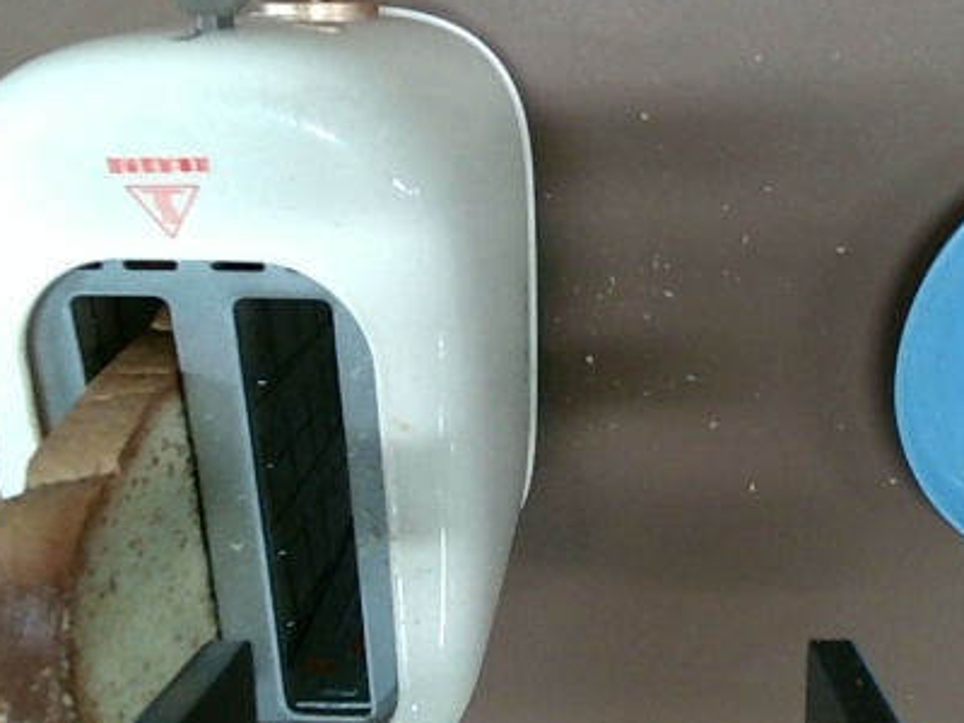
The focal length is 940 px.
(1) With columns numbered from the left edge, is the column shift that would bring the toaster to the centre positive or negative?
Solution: Positive
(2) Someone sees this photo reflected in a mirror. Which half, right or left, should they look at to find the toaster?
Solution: Right
